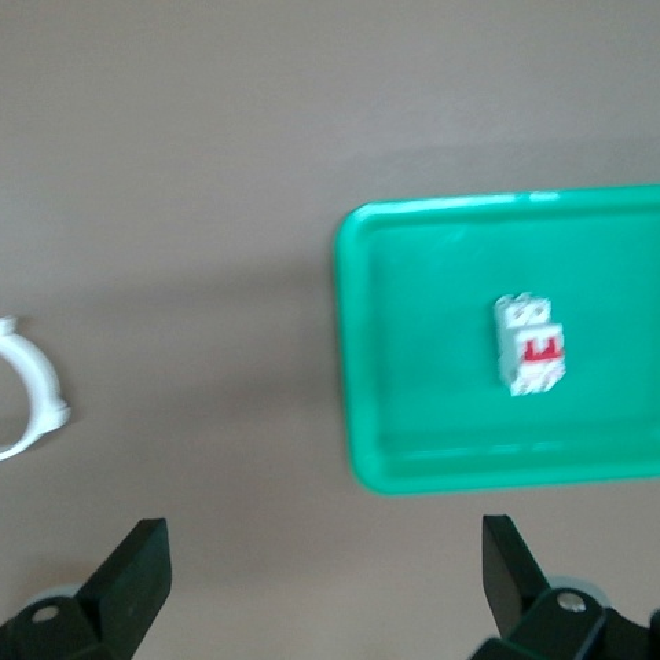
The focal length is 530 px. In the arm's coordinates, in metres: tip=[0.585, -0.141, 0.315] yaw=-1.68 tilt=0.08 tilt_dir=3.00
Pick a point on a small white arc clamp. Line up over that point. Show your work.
Small white arc clamp: pixel (50, 411)
Going straight down, the gripper lands at: (345, 333)
Gap right in the picture ≈ -0.268 m
Gap up in the picture ≈ -0.070 m
Picture right, in the arm's axes = (cos(yaw), sin(yaw)) = (cos(-1.68), sin(-1.68)) = (-0.109, -0.994)
Picture up, in the arm's axes = (-sin(yaw), cos(yaw)) = (0.994, -0.109)
Move = gap right × picture right + gap up × picture up = -0.268 × (-0.109, -0.994) + (-0.070) × (0.994, -0.109) = (-0.040, 0.274) m
Target = tip + move = (0.585, -0.141) + (-0.040, 0.274) = (0.545, 0.133) m
Distance to move = √((-0.040)² + 0.274²) = 0.277 m
Lined up to begin with (within 0.02 m)? 0.277 ≥ 0.02, so no
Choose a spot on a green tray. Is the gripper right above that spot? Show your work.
Green tray: pixel (627, 261)
Going straight down, the gripper lands at: (345, 333)
Gap right in the picture ≈ 0.252 m
Gap up in the picture ≈ 0.058 m
Picture right, in the arm's axes = (cos(yaw), sin(yaw)) = (cos(-1.68), sin(-1.68)) = (-0.109, -0.994)
Picture up, in the arm's axes = (-sin(yaw), cos(yaw)) = (0.994, -0.109)
Move = gap right × picture right + gap up × picture up = 0.252 × (-0.109, -0.994) + 0.058 × (0.994, -0.109) = (0.030, -0.257) m
Target = tip + move = (0.585, -0.141) + (0.030, -0.257) = (0.615, -0.398) m
Distance to move = √(0.030² + (-0.257)²) = 0.259 m
Lined up (within 0.02 m)? 0.259 ≥ 0.02, so no
